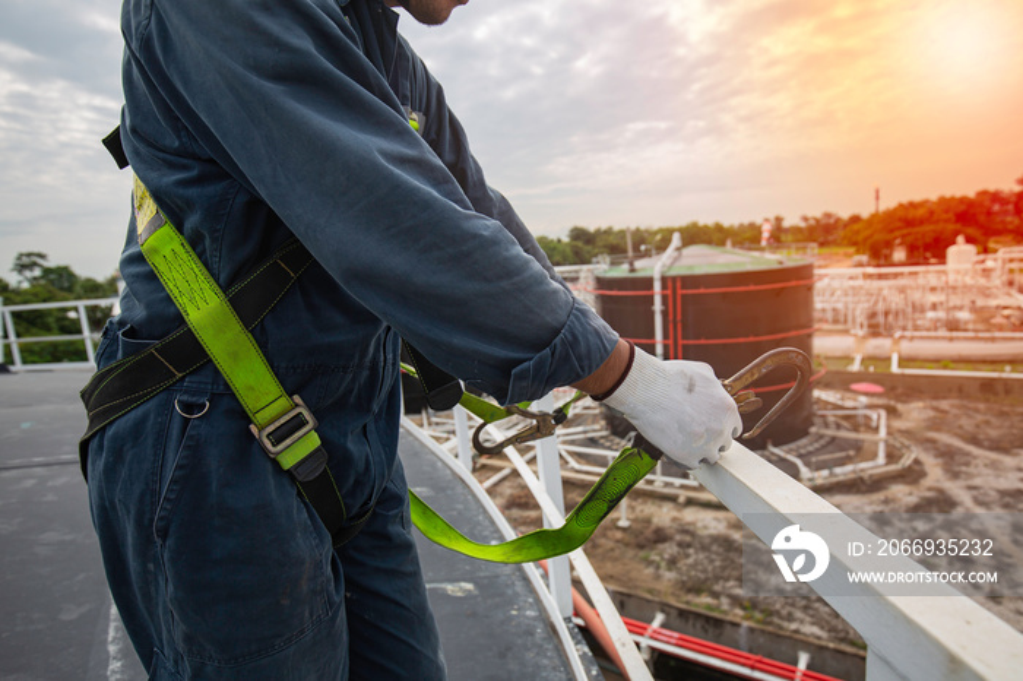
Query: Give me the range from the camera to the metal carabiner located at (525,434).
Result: About 107.3 cm
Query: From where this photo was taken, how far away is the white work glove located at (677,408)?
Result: About 76.9 cm
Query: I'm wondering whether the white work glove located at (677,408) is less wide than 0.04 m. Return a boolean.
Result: False
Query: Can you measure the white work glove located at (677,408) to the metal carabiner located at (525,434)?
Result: About 35.0 cm
